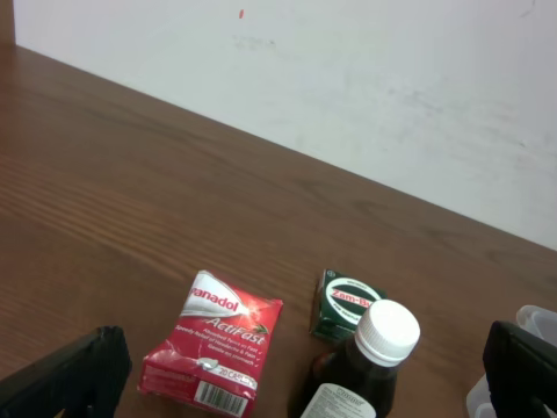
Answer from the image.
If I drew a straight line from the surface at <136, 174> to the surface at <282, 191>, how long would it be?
18.2 centimetres.
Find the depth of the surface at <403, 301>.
39.0 centimetres.
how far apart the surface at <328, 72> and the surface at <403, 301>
35.3 centimetres.
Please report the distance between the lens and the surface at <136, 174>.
43.9 centimetres.
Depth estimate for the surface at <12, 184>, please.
36.7 centimetres.
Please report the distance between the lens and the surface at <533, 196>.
58.2 centimetres.
